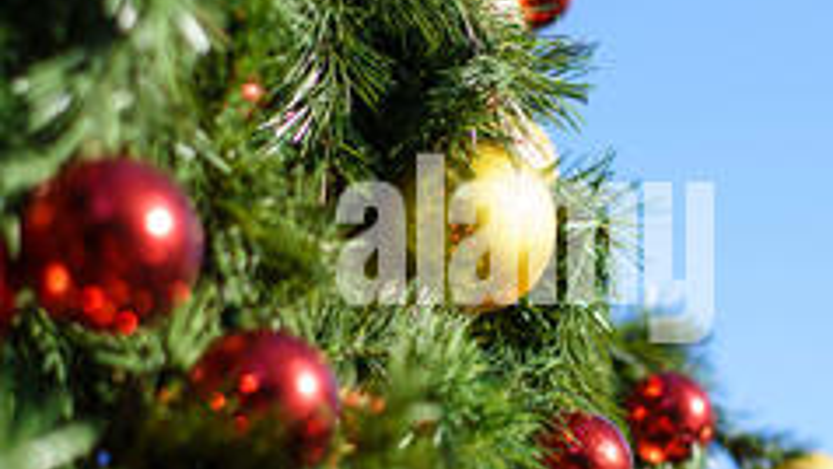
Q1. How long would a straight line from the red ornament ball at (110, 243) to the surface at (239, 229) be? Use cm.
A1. 14.9cm

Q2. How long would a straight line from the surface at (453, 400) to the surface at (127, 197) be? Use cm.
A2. 25.4cm

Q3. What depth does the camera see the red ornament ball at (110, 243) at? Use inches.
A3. 34.8in

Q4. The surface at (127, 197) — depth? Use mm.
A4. 887mm

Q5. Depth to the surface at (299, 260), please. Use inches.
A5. 40.0in

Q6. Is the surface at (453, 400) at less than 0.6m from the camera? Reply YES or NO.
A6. NO

